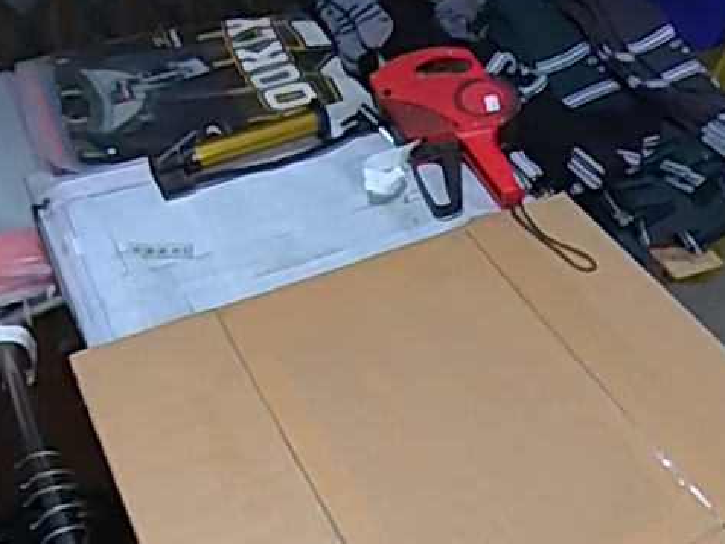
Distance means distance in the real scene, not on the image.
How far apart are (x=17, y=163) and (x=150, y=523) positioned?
0.555 m

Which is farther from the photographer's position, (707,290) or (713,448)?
(707,290)

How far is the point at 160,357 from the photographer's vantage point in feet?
2.452

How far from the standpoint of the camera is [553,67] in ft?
4.079

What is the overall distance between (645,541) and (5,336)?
0.664 m

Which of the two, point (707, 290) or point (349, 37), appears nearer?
point (349, 37)

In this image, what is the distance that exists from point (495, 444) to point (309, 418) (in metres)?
0.146

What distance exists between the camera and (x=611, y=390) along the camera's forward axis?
29.81 inches

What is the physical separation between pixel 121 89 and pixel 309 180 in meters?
0.314

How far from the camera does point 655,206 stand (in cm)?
109.9

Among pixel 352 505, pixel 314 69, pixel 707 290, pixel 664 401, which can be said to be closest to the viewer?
pixel 352 505

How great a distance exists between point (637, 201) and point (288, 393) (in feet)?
1.858

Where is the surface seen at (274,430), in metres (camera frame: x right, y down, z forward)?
(-0.068, 0.123, 0.706)

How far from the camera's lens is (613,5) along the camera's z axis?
4.712 feet

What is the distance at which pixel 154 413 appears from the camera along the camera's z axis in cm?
70.8

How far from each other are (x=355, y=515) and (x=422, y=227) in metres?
0.338

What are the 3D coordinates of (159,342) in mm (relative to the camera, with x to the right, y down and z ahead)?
(-171, 59, 761)

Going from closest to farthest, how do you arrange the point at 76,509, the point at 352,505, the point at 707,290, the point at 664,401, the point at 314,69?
the point at 352,505 → the point at 664,401 → the point at 76,509 → the point at 314,69 → the point at 707,290

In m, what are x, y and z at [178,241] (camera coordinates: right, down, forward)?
(-0.176, -0.029, 0.867)

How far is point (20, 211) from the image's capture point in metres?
1.005

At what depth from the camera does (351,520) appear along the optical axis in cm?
66.1

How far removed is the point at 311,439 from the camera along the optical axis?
0.704 m
